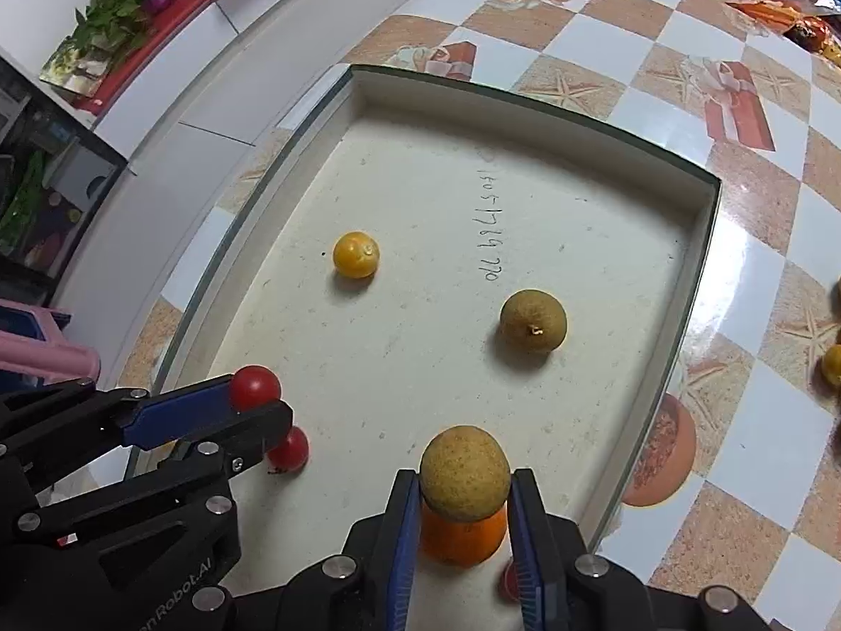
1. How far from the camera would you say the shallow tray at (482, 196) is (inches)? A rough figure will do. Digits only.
8
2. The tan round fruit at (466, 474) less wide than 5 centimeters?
Yes
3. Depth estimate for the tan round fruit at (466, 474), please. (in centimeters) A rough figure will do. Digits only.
11
